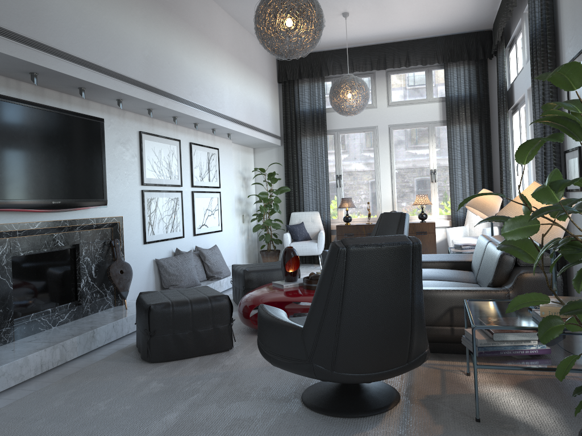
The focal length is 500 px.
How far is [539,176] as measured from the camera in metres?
4.47

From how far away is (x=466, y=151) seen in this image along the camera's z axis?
23.8 feet

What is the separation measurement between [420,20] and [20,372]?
6008 millimetres

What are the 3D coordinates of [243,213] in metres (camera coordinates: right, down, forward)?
(-0.72, 0.23, 7.68)

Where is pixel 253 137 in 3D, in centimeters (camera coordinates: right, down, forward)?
(-51, -83, 685)

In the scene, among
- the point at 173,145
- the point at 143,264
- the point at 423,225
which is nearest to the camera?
the point at 143,264

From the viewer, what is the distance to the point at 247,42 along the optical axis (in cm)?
676

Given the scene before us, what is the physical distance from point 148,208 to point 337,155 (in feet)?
12.2

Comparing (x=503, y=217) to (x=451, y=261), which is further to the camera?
(x=451, y=261)

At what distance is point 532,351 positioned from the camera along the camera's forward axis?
2219 mm

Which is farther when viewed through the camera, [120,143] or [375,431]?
[120,143]

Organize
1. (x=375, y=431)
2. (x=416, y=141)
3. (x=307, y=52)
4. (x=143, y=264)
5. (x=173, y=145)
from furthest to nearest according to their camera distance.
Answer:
(x=416, y=141) > (x=173, y=145) > (x=143, y=264) > (x=307, y=52) > (x=375, y=431)

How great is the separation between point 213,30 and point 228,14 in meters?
0.60

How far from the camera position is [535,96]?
14.9 feet

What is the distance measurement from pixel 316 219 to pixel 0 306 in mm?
5036

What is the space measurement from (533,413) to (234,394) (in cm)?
139

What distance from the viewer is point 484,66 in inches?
283

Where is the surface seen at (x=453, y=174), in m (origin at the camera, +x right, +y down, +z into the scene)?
(2.36, -0.34, 7.29)

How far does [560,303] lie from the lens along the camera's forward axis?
1670mm

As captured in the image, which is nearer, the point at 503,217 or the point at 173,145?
the point at 503,217

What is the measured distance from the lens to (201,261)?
5571 millimetres

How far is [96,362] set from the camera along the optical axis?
3.23 m

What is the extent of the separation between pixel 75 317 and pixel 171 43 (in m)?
2.57
